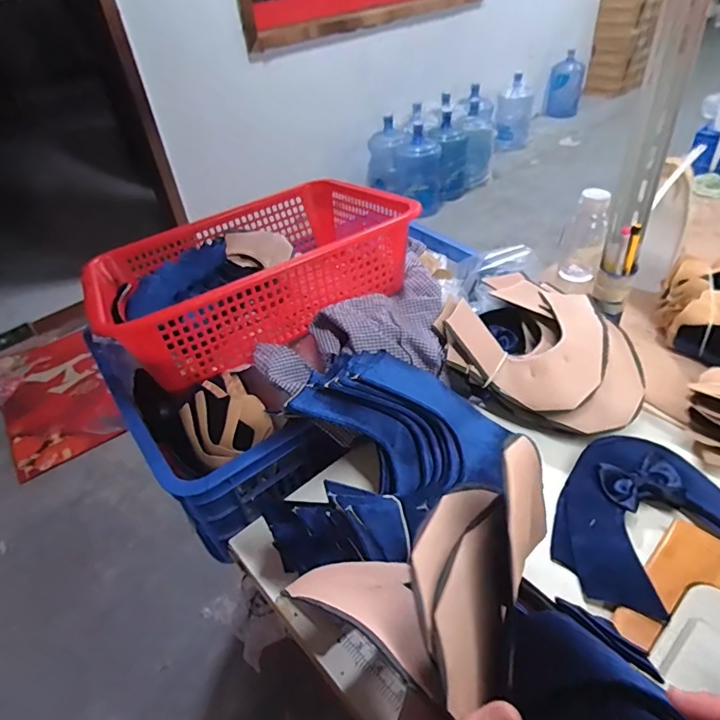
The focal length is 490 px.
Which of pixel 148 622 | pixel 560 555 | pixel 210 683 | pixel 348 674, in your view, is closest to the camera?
pixel 348 674

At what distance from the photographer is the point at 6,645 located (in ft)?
3.75

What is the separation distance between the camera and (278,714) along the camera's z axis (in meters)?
1.00

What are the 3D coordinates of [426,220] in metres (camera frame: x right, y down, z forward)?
(0.342, -0.712, 2.489)

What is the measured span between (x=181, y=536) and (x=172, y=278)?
930mm

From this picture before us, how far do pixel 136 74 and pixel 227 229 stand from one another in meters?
1.25

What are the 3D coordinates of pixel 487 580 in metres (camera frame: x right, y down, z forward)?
(0.077, 0.133, 0.293)

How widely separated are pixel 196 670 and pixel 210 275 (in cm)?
92.5

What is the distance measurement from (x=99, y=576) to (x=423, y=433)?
1.13 metres

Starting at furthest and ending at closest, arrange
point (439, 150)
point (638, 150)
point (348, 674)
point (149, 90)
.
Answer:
1. point (439, 150)
2. point (149, 90)
3. point (638, 150)
4. point (348, 674)

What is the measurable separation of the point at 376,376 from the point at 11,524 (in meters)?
1.35

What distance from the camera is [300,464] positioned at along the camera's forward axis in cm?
61.8

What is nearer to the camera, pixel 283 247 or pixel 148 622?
pixel 283 247

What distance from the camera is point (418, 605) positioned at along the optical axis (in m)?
0.27

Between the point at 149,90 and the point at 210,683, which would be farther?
the point at 149,90

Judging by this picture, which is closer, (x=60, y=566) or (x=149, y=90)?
(x=60, y=566)

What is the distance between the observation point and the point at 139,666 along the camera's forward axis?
3.613 feet

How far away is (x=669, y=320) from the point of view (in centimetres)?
70.1

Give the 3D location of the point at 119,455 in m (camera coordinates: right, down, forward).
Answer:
(-0.748, 0.296, 1.515)

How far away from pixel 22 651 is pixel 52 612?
92 millimetres

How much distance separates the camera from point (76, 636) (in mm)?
1153

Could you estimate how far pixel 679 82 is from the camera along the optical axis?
49.8 cm

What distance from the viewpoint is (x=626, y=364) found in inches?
22.53
